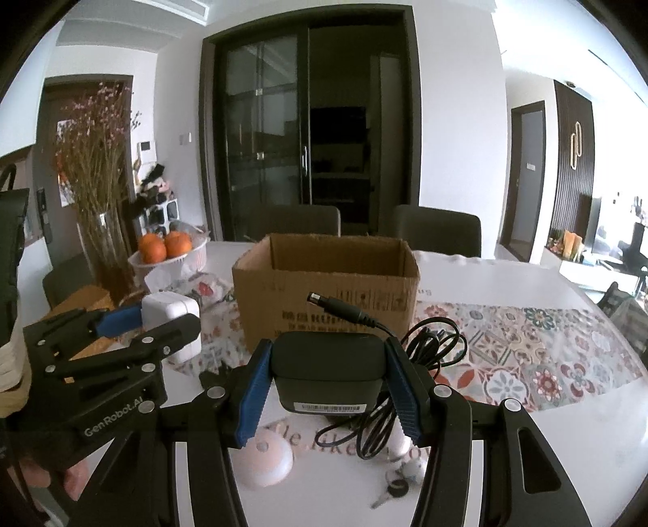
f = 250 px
[request] How far back from the lens is the black adapter @ (328, 369)?
(A) 53 mm
(B) 102 mm
[reply] B
[request] Distance to the surface at (395, 129) exceeds distance to the open cardboard box @ (328, 280) by how much?
(A) 1176 mm
(B) 8736 mm
(C) 2295 mm
(D) 4478 mm
[reply] A
[request] Which of these is closer to the viewer: the worktop @ (527, 280) or the surface at (281, 72)?
(A) the surface at (281, 72)
(B) the worktop @ (527, 280)
[reply] B
[request] What is the depth value of the surface at (314, 256)?
(A) 656 mm
(B) 422 mm
(C) 1019 mm
(D) 272 mm
[reply] B
[request] How far off is the surface at (312, 358) from whoever took this picture?
(A) 106 mm
(B) 403 mm
(C) 206 mm
(D) 788 mm
[reply] A
[request] For this image, is the surface at (209, 405) less than 200 mm away from the camera?
(A) No
(B) Yes
[reply] B
[request] If you measured from the camera, would the surface at (189, 329) or the surface at (156, 98) be closer?
(A) the surface at (156, 98)
(B) the surface at (189, 329)
[reply] B
